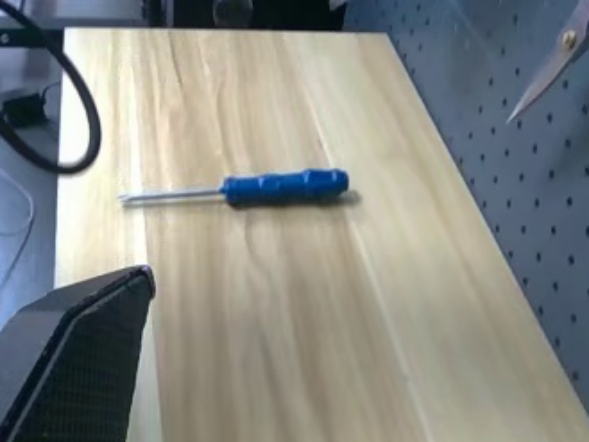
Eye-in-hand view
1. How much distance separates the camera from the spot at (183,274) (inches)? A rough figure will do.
Somewhere near 17 in.
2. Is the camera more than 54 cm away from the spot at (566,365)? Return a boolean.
False
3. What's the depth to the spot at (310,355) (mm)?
About 390 mm.
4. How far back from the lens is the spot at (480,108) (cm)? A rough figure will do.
Estimated at 49 cm.
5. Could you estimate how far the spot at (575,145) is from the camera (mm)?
I'd estimate 380 mm.
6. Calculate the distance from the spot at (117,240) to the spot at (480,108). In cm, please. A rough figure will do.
About 26 cm.
